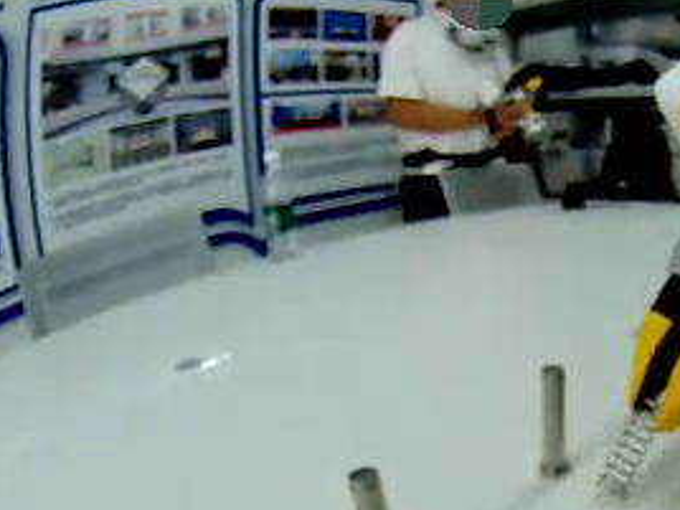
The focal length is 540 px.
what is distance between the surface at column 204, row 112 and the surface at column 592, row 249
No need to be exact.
1888 mm
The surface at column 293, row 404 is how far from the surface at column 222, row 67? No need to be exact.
2182 mm
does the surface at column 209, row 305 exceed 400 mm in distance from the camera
yes
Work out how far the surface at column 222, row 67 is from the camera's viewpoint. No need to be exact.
2283 mm
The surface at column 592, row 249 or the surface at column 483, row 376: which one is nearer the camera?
the surface at column 483, row 376
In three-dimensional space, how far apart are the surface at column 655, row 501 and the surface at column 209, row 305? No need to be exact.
718 mm
